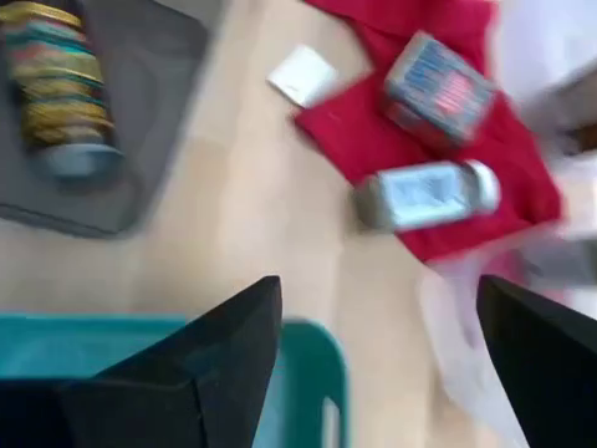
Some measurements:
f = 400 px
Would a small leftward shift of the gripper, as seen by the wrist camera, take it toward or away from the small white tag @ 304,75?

Toward

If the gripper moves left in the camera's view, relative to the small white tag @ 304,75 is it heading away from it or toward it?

Toward it

